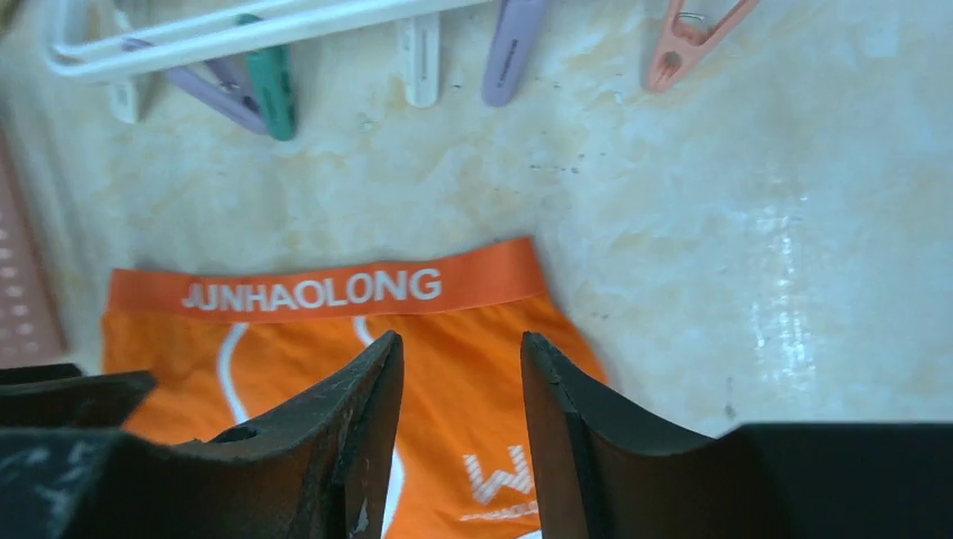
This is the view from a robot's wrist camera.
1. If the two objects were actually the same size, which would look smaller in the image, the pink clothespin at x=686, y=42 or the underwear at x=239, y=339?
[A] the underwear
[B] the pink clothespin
[A]
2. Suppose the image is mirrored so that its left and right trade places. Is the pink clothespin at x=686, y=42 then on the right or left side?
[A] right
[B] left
[B]
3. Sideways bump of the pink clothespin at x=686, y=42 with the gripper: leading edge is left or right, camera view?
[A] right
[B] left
[A]
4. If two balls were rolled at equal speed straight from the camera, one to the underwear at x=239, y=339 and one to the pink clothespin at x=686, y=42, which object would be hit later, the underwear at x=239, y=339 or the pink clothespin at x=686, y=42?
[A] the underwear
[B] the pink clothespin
[A]
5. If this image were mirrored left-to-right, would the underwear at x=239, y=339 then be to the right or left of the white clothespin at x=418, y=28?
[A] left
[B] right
[B]
